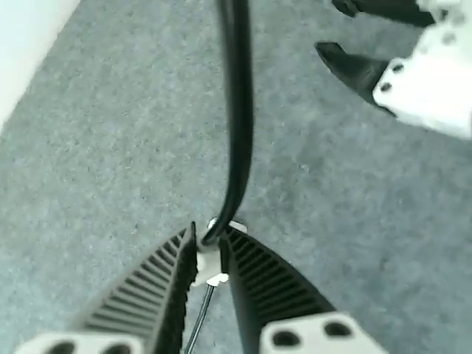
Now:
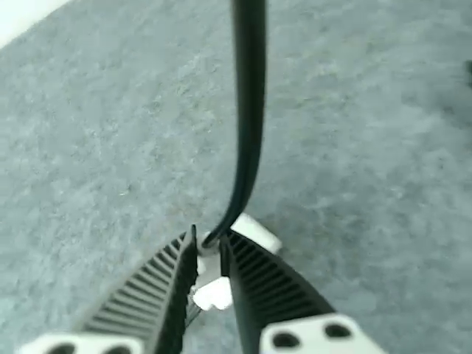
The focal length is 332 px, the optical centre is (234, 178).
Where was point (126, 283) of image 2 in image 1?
on the gripper
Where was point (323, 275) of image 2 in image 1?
[285, 226]
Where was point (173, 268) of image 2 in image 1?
on the gripper
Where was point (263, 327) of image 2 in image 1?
on the gripper
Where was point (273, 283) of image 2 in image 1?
on the gripper
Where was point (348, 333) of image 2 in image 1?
on the gripper
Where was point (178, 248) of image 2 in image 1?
on the gripper
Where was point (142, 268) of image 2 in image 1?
on the gripper
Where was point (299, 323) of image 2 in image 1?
on the gripper
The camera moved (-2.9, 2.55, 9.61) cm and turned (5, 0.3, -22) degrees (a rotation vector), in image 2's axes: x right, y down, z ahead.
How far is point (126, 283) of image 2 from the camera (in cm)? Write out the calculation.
In image 1: it moves with the camera, so can't triangulate
Estimated depth ≈ 9.6 cm
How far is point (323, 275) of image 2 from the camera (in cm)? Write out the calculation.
In image 1: (285, 226)
Lens distortion: small
With the camera's turn undone = (285, 226) rotated by (-5, -0.3, 22) degrees = (257, 271)
Shift in x = 257 − 323 = -66 px
Pixels from centre = 257 − 234 = 23 px
Depth = (focal length × move right − pixels from centre × move ahead) ÷ shift = (332 × (-2.9) − 23 × 9.61) ÷ (-66) = (-962.8 − 221.03) ÷ (-66) = -1183.83 ÷ (-66) = 17.9 cm
